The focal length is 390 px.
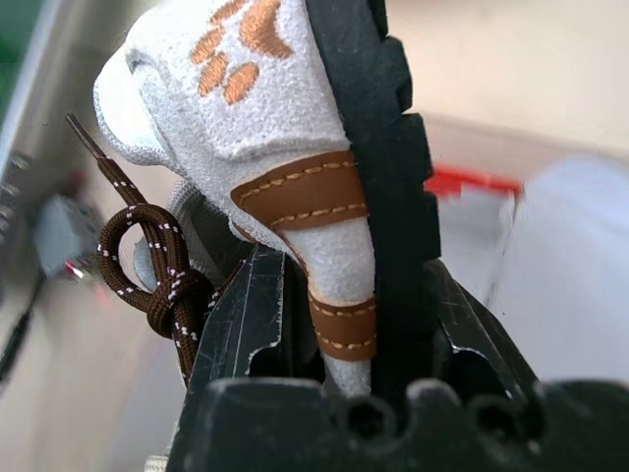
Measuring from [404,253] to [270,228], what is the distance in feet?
0.070

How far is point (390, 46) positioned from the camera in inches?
2.25

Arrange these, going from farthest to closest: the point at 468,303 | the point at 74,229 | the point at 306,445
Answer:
1. the point at 74,229
2. the point at 468,303
3. the point at 306,445

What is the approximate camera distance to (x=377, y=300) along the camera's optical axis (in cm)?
6.2

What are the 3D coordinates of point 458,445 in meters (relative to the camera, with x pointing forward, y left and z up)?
(0.050, -0.019, -0.028)

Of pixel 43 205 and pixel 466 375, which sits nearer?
pixel 466 375

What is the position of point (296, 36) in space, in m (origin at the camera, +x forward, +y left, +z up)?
(0.056, 0.002, 0.028)

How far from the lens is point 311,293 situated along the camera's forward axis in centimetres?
6.2

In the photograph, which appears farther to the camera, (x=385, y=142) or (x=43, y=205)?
(x=43, y=205)

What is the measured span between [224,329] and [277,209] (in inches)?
0.85

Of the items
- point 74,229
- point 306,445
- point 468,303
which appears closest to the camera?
point 306,445

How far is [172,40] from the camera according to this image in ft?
0.199

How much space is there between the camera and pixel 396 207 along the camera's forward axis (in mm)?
59

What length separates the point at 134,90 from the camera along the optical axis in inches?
2.89

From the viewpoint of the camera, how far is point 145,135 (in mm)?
74

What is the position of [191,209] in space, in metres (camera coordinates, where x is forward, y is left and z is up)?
(0.102, 0.032, 0.006)

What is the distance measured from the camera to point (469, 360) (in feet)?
0.204

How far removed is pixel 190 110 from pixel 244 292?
3.2 centimetres

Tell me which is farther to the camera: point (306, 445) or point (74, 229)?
point (74, 229)

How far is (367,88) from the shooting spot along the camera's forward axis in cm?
5.7

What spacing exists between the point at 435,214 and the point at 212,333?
0.041 metres
